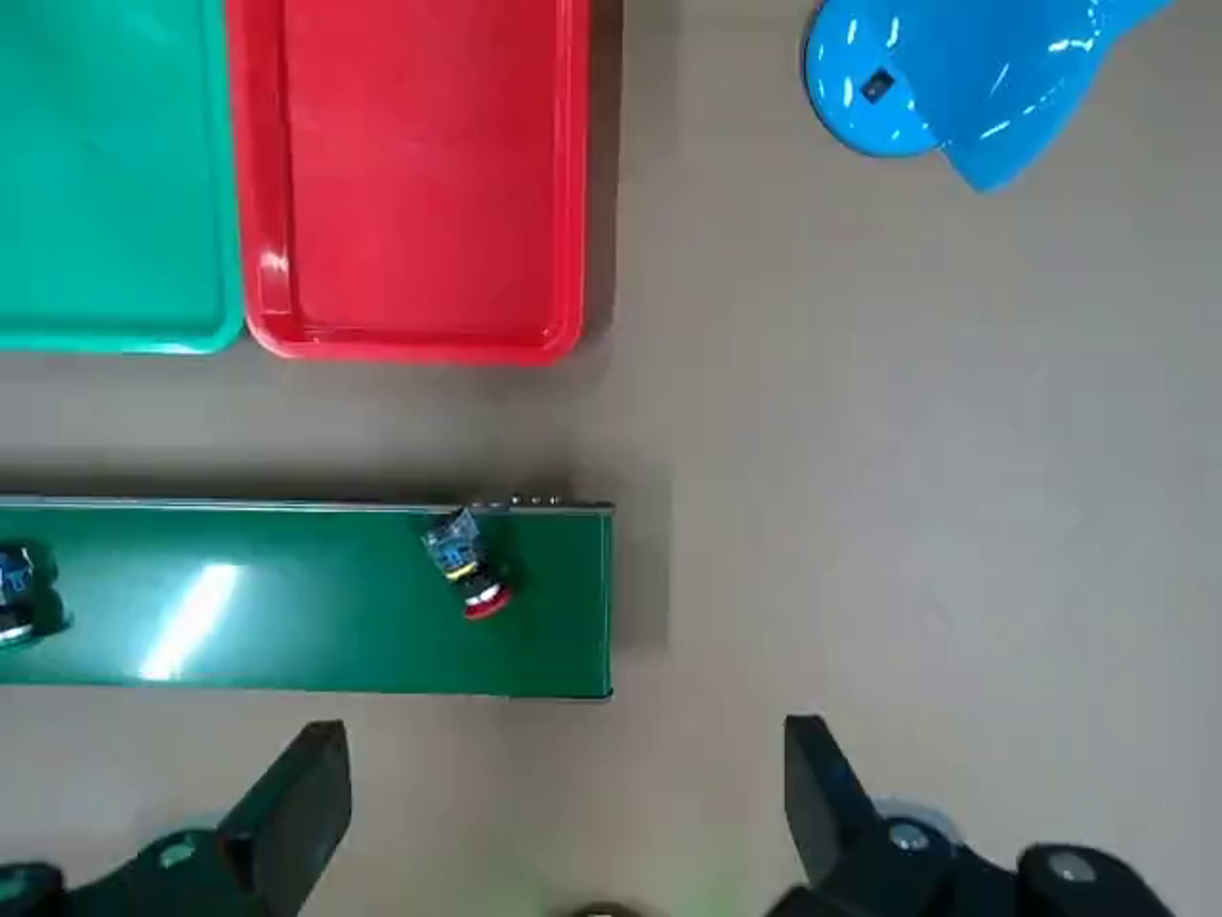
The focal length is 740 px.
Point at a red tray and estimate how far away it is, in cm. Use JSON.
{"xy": [409, 132], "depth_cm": 56.9}
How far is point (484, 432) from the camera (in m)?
0.617
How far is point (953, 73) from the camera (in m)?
0.283
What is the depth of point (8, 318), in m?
0.602
